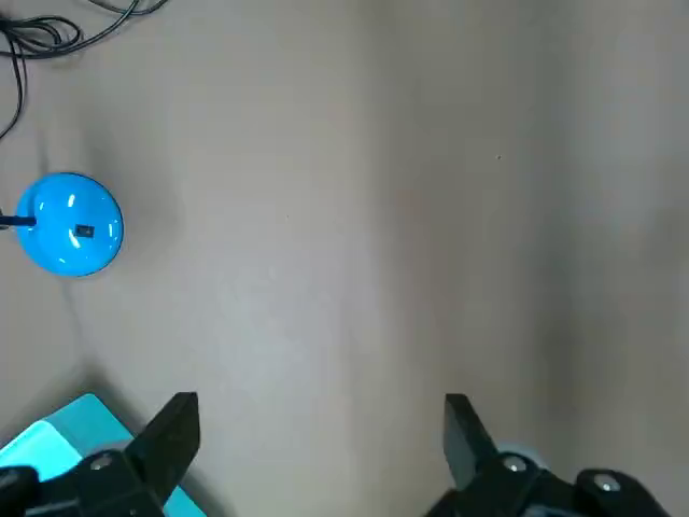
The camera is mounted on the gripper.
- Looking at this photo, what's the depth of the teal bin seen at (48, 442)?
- ~54.6 cm
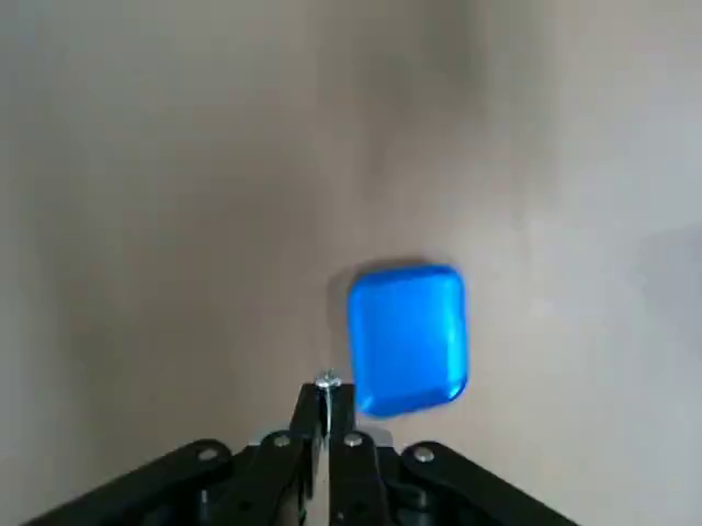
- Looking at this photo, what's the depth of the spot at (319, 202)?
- ~27.9 cm
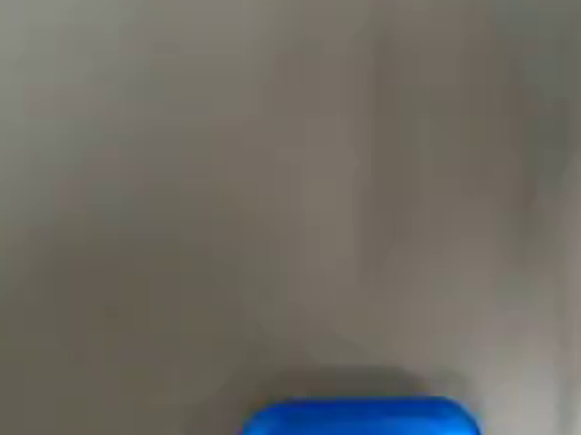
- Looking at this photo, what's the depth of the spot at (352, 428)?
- ~24.4 cm
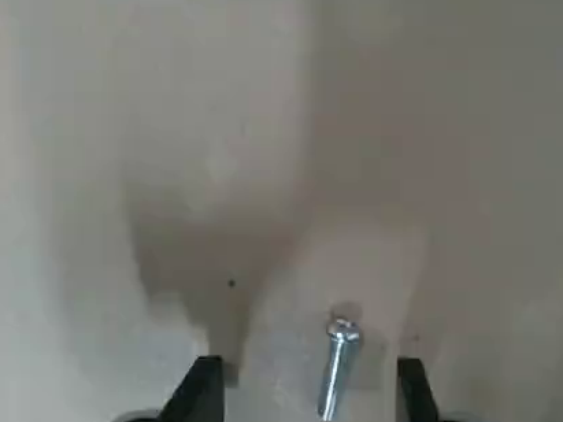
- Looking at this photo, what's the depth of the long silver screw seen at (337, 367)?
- ~15.5 cm
